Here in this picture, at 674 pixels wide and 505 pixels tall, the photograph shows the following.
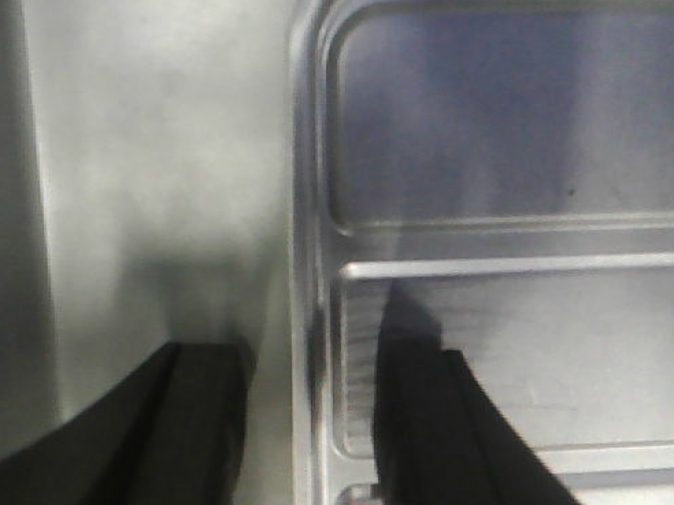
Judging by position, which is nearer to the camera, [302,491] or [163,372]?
[163,372]

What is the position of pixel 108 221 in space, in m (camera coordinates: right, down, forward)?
(-0.040, -0.006, 0.116)

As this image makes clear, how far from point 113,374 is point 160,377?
0.03 m

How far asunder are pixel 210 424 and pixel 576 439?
0.245 feet

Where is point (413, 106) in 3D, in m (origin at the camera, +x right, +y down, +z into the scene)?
(0.012, -0.024, 0.112)

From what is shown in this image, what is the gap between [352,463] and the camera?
129mm

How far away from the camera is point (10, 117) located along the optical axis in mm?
106

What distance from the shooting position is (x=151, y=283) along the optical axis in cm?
12.0

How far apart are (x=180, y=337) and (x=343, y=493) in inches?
1.72

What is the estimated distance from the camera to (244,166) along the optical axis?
114 mm

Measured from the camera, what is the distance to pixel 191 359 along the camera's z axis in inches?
4.51

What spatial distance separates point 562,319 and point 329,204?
47mm

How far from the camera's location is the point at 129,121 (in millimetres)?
111

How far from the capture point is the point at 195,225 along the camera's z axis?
117 millimetres

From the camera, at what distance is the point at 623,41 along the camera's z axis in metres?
0.11

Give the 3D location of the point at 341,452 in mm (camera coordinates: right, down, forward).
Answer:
(1, 38, 128)

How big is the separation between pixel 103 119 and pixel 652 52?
0.09 metres

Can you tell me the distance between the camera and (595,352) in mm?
128

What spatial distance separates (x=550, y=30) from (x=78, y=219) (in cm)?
8.4

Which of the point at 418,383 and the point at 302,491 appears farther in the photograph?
the point at 302,491
